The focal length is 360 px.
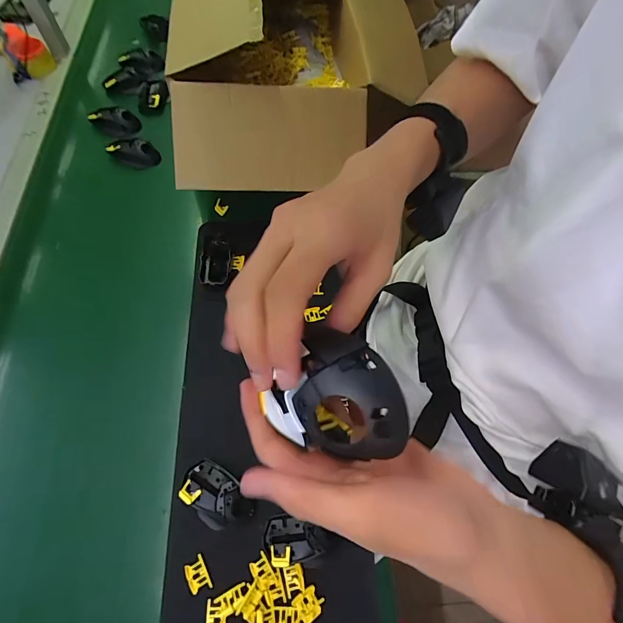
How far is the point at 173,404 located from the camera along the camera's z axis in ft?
2.383

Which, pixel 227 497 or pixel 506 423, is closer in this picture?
pixel 506 423

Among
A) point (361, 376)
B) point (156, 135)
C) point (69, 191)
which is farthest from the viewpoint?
point (156, 135)

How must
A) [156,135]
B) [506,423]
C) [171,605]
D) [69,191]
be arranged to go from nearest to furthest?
1. [506,423]
2. [171,605]
3. [69,191]
4. [156,135]

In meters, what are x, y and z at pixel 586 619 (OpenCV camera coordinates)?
(0.132, 0.148, 0.171)

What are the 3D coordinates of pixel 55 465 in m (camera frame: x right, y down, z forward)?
(-0.460, 0.278, 0.639)

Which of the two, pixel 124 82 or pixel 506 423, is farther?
pixel 124 82

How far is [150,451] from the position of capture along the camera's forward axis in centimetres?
70.0

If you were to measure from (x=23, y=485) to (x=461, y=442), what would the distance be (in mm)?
716

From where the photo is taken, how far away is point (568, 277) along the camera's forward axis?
0.205 metres

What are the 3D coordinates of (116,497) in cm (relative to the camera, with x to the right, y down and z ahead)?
(-36.0, 34.4, 65.7)

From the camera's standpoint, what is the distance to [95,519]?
2.075 ft

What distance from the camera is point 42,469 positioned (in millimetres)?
629

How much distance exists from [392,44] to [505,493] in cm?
95.6

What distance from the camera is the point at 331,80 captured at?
2.637 ft

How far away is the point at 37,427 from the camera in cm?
63.8

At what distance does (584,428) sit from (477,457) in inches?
4.28

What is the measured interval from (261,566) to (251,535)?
4.2cm

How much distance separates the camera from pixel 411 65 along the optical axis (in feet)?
2.996

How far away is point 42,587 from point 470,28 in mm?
900

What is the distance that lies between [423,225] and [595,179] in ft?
0.429

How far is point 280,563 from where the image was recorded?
505mm

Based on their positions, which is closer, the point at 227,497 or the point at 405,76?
the point at 227,497
